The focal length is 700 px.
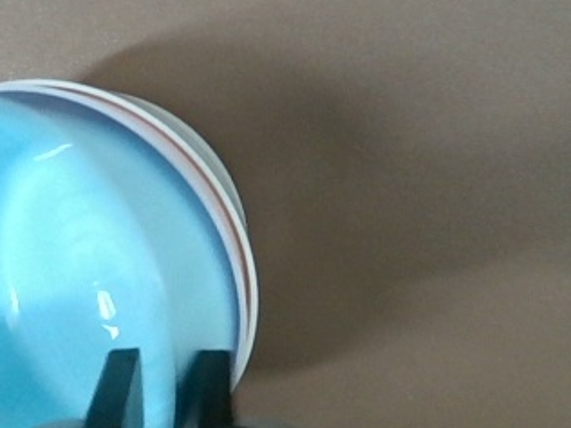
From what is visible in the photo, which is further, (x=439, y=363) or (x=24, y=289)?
(x=439, y=363)

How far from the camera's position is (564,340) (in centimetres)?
22.7

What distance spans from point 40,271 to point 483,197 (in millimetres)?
136

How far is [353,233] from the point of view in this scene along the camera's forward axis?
225 millimetres

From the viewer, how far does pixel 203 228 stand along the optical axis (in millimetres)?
170

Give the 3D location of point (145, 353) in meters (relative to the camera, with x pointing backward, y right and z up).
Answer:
(-0.161, -0.032, -0.031)

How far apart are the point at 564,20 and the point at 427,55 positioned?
3.7 cm

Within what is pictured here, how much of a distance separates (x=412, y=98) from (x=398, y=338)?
0.078m

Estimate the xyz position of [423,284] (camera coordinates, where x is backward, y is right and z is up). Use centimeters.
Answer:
(-22.7, 4.3, -2.1)

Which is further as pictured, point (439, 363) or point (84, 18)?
point (439, 363)

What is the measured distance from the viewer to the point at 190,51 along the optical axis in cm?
21.3

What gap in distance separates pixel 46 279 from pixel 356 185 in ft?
0.328

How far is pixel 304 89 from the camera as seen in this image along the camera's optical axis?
212mm

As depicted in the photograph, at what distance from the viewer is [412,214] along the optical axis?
0.723ft

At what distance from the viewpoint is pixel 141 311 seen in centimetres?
20.8

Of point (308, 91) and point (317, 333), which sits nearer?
point (308, 91)

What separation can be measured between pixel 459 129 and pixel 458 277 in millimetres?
47

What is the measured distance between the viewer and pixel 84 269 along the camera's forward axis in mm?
209

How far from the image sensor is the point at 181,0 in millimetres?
208

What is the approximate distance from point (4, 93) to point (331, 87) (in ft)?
0.312

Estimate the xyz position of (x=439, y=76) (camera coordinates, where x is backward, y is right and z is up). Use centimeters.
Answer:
(-20.6, 4.5, 4.0)
